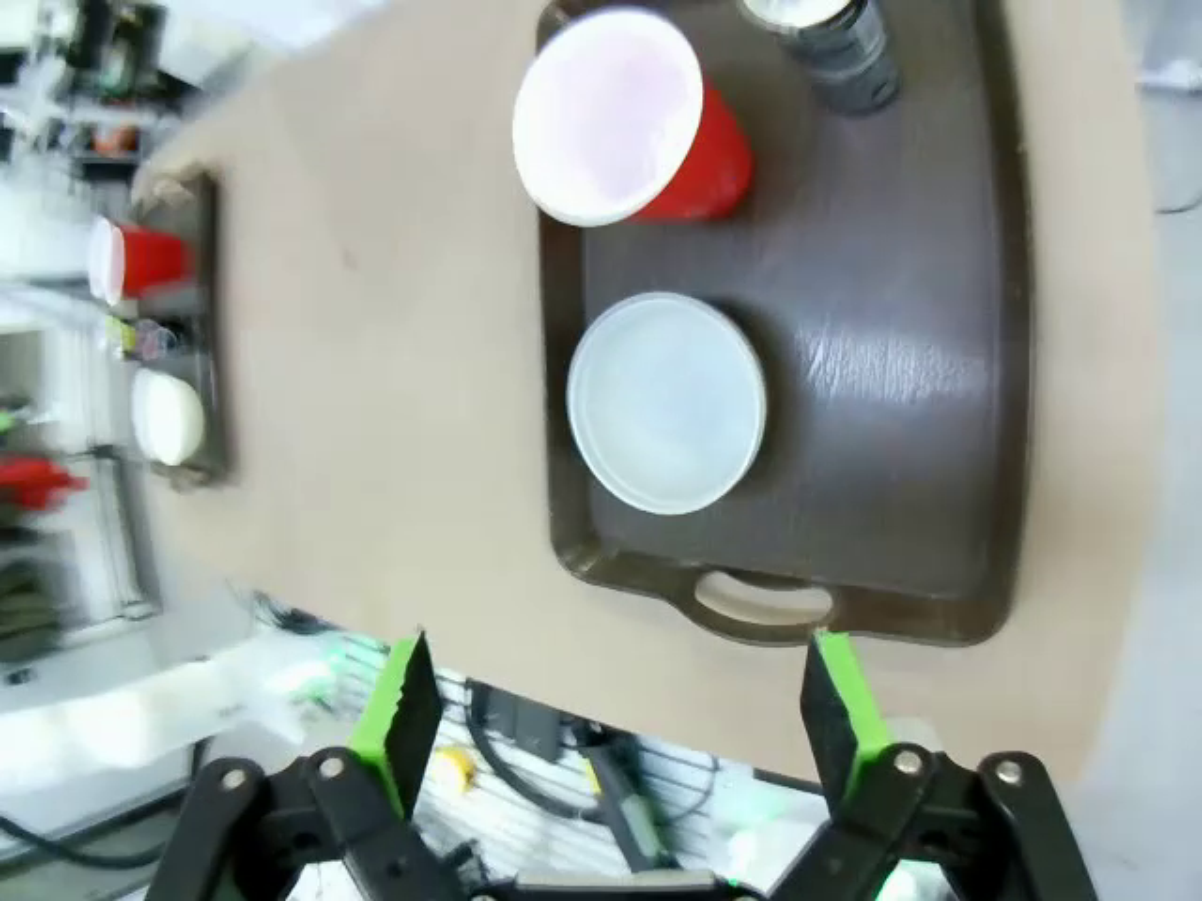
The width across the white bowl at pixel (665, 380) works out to 4.7 inches.
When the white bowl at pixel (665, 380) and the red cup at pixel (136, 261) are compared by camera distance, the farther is the red cup.
